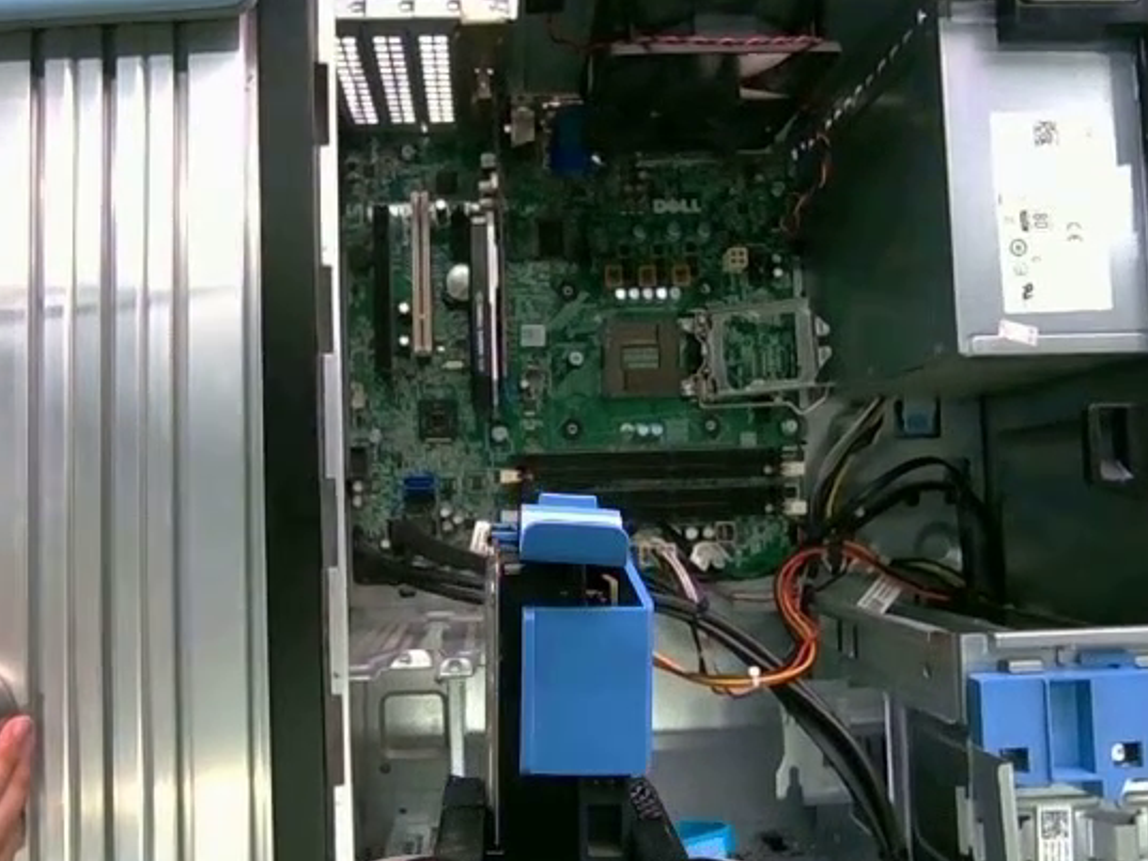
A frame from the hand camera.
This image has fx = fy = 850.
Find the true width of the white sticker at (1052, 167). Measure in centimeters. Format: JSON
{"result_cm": 4.2}

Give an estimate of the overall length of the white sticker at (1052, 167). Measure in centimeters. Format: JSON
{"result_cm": 7.7}

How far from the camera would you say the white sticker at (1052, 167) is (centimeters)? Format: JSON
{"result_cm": 32.2}

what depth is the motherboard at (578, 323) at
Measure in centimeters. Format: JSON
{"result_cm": 45.3}

